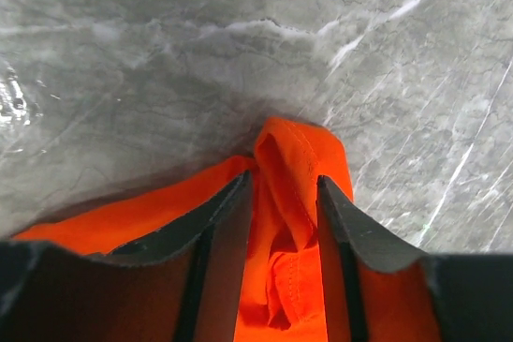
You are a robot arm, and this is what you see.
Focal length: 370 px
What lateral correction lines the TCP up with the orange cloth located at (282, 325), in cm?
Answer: 0.3 centimetres to the left
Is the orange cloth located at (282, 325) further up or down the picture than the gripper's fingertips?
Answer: down
